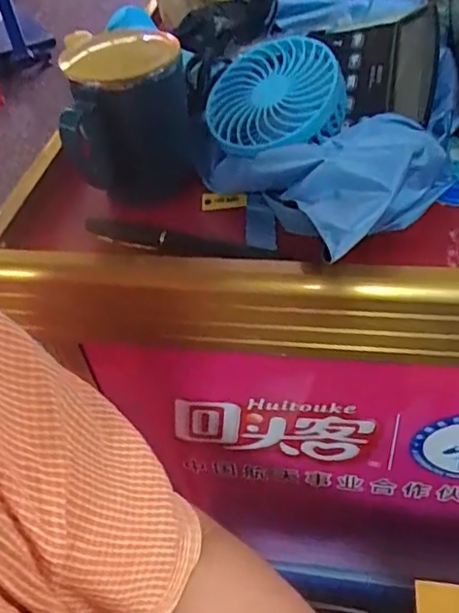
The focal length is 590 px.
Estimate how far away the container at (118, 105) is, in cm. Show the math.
Edge pixels: (128, 29), (128, 202)
True size ~ 12.4 cm
Apparent size = 202 - 29 = 173 px
Depth = focal length * true size / apparent size = 590 * 12.4 / 173 = 42.3 cm
